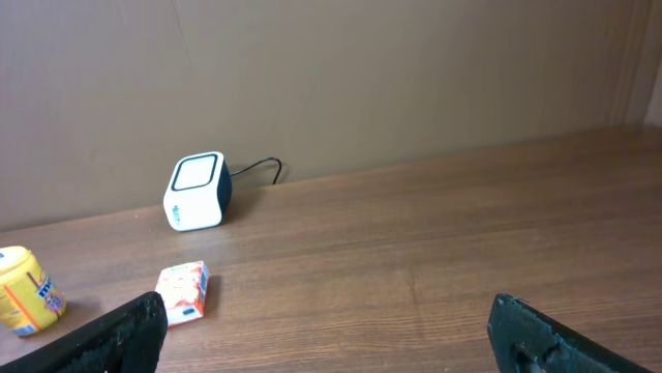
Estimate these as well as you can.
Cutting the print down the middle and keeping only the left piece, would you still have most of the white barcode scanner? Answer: yes
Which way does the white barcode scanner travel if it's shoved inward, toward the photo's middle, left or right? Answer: right
